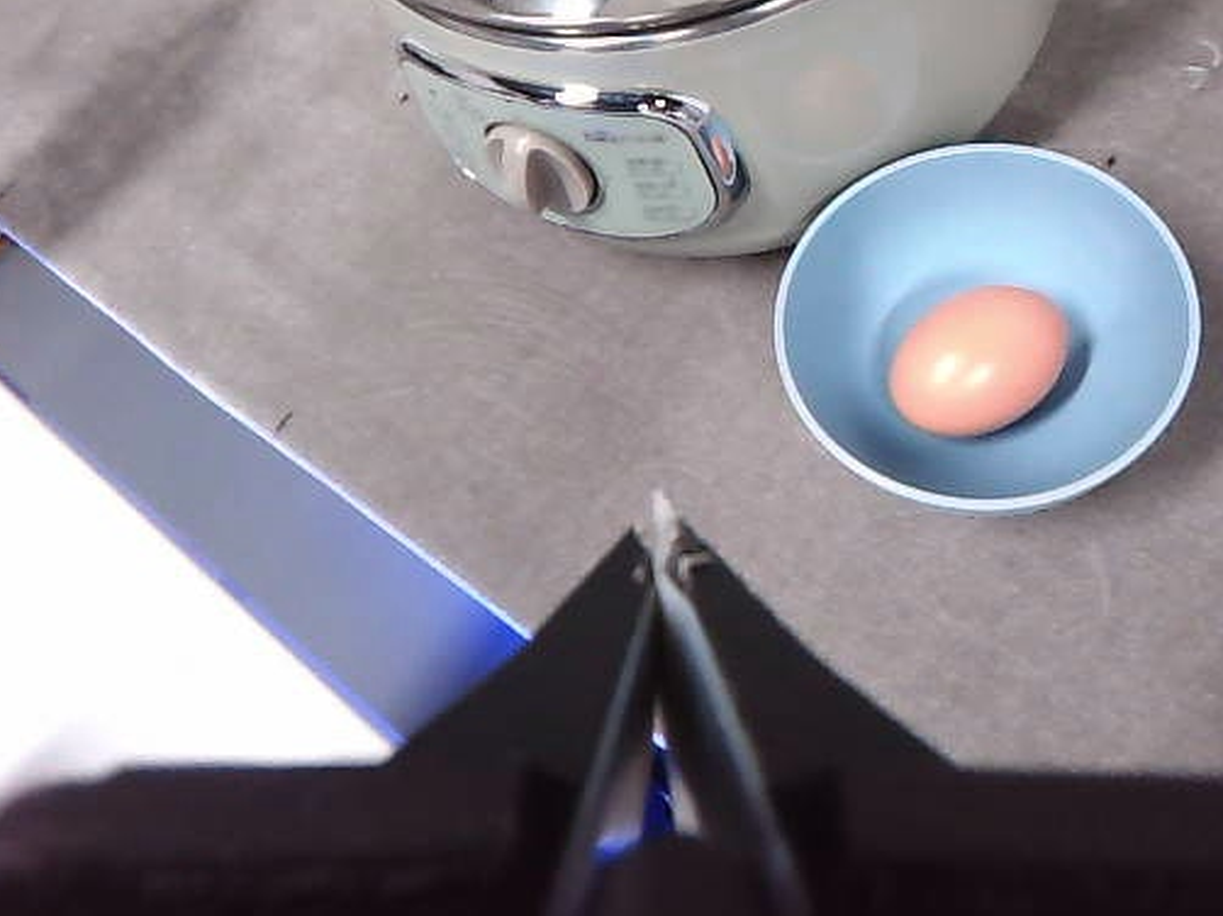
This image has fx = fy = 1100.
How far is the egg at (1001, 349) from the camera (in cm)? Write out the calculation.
Physical size ≈ 5.8 cm
Edge pixels: (894, 403), (1064, 318)
Apparent size = √((1064 - 894)² + (403 - 318)²) = 190 px
Depth = focal length · physical size / apparent size = 1100 · 5.8 / 190 = 33.6 cm
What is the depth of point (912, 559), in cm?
35.5
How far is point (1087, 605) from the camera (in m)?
0.337
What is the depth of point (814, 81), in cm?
31.6
